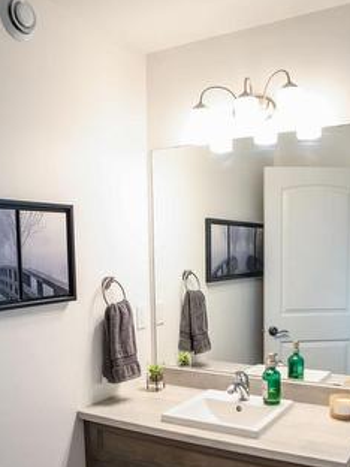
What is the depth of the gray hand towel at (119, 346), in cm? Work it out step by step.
Endpoints: (112, 302), (123, 381)
Physical span ≈ 37.5 cm
Apparent span = √((123 − 112)² + (381 − 302)²) = 80 px
Focal length ≈ 510 px
Depth = focal length × physical span / apparent span = 510 × 37.5 / 80 = 239.1 cm
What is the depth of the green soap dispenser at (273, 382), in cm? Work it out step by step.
Endpoints: (272, 353), (272, 405)
Physical span ≈ 23.2 cm
Apparent span = 405 − 353 = 52 px
Depth = focal length × physical span / apparent span = 510 × 23.2 / 52 = 227.5 cm
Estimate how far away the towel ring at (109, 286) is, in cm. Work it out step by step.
Endpoints: (110, 276), (118, 301)
Physical span ≈ 12.9 cm
Apparent span = √((118 − 110)² + (301 − 276)²) = 26 px
Depth = focal length × physical span / apparent span = 510 × 12.9 / 26 = 253.0 cm
